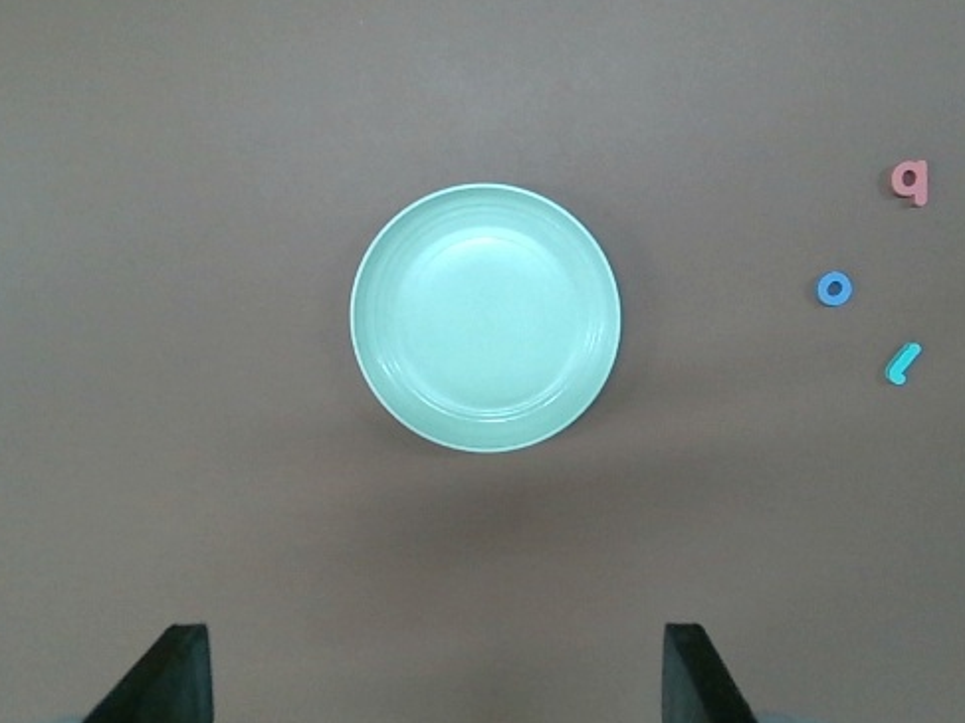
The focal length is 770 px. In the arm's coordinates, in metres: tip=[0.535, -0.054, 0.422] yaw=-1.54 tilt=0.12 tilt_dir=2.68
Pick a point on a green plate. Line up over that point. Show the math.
Green plate: pixel (484, 308)
Going straight down, the gripper lands at: (506, 324)
Gap right in the image ≈ -0.017 m
Gap up in the image ≈ 0.013 m
Image right, in the arm's axes = (cos(yaw), sin(yaw)) = (cos(-1.54), sin(-1.54)) = (0.031, -1.000)
Image up, in the arm's axes = (-sin(yaw), cos(yaw)) = (1.000, 0.031)
Move = gap right × image right + gap up × image up = -0.017 × (0.031, -1.000) + 0.013 × (1.000, 0.031) = (0.012, 0.017) m
Target = tip + move = (0.535, -0.054) + (0.012, 0.017) = (0.547, -0.037) m
Length of the move = √(0.012² + 0.017²) = 0.021 m
Lined up already (within 0.02 m)? 0.021 ≥ 0.02, so no
